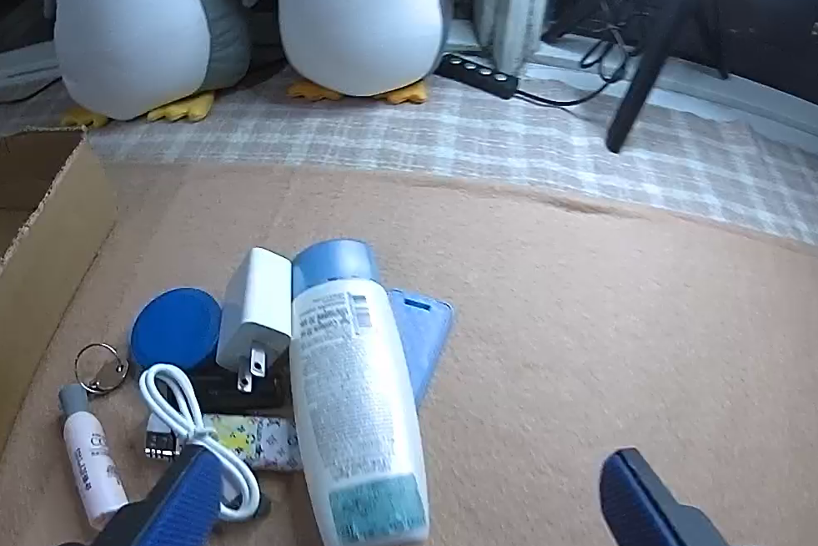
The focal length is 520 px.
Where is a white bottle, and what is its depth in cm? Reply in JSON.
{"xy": [357, 425], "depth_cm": 18.2}
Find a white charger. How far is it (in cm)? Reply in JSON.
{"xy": [255, 312], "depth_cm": 20.5}
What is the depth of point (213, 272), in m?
0.27
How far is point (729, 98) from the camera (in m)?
0.39
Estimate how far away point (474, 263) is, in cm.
27.2
